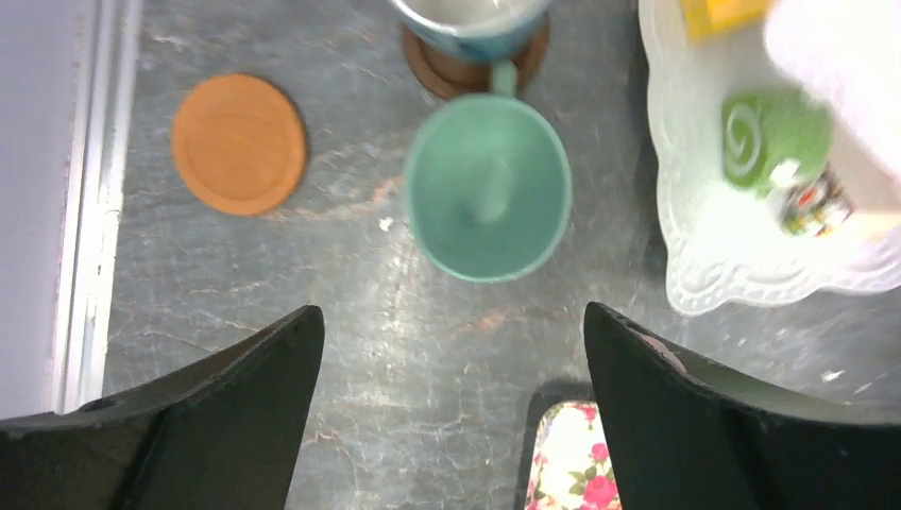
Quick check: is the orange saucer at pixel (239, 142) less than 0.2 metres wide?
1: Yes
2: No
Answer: 1
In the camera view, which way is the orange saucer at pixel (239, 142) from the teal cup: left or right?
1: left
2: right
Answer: 1
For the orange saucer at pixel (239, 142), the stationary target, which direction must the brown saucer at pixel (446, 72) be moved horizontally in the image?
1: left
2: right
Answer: 1
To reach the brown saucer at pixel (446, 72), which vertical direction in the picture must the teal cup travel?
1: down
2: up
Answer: 2
